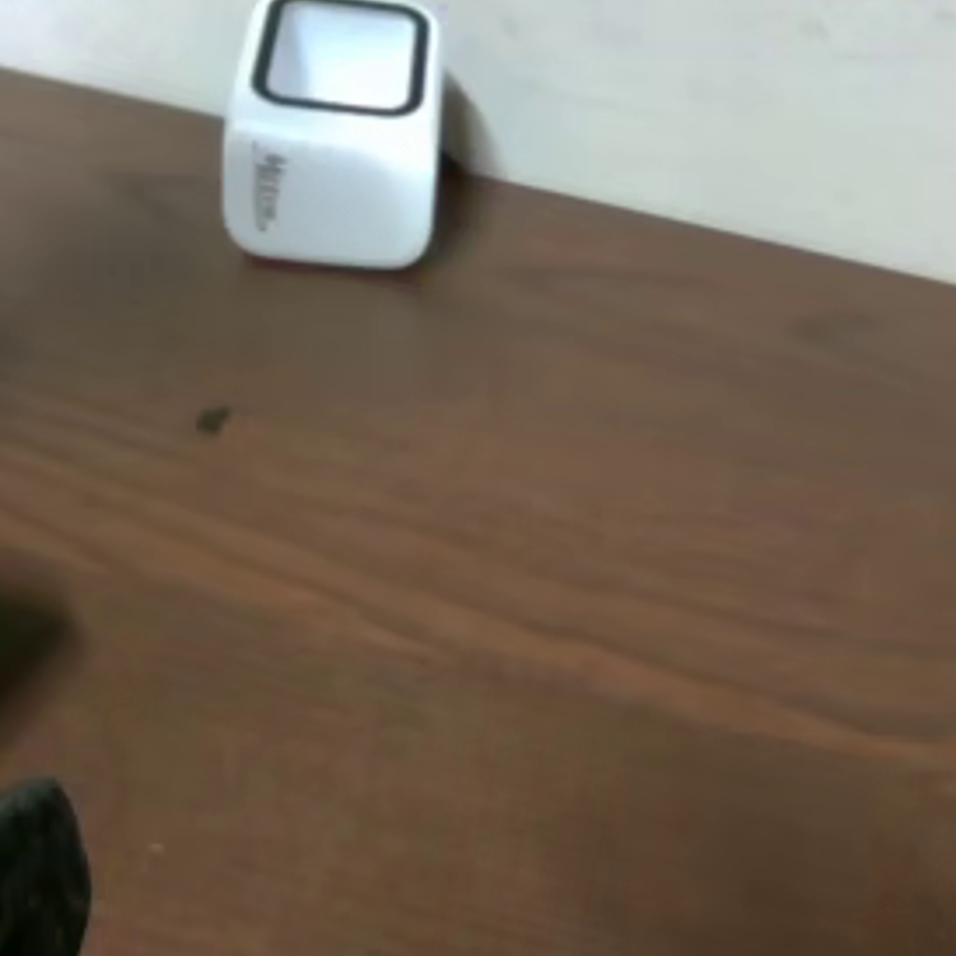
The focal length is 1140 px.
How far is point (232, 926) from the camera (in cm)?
24.2
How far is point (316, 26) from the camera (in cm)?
50.6
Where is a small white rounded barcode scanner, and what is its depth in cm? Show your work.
Location: (337, 85)
Edges: (230, 117), (438, 140)
Size in pixels = √((438 − 230)² + (140 − 117)²) = 209 px
Actual size ≈ 8.4 cm
Depth = focal length × actual size / size in pixels = 1140 × 8.4 / 209 = 45.8 cm
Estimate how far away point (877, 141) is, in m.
0.553
